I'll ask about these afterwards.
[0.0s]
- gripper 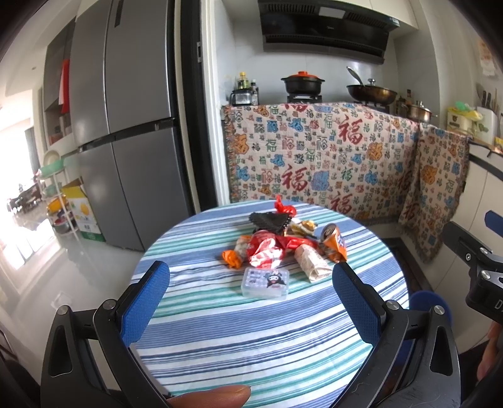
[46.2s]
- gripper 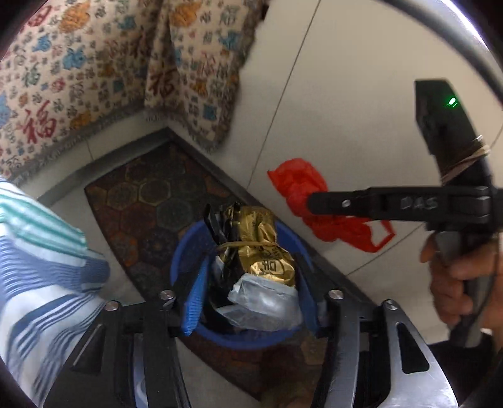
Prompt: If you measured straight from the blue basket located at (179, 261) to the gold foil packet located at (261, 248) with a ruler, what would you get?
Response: 21.9cm

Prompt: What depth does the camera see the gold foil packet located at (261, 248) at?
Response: 11.4cm

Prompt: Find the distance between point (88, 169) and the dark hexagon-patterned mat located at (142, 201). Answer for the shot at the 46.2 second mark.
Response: 27.3cm

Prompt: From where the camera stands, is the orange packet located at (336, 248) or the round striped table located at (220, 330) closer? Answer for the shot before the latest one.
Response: The round striped table

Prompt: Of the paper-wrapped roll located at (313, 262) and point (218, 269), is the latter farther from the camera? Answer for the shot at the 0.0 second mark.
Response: Yes

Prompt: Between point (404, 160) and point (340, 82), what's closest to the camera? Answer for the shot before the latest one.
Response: Point (404, 160)

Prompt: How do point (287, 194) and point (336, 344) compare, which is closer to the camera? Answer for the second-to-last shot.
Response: Point (336, 344)

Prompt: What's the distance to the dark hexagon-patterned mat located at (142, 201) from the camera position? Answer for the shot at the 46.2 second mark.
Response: 60.3cm

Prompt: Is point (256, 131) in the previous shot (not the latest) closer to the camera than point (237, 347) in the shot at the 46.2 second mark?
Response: No

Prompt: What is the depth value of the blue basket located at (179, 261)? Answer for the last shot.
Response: 28.7cm

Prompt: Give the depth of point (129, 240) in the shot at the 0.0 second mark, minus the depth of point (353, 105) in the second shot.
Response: 84.5cm

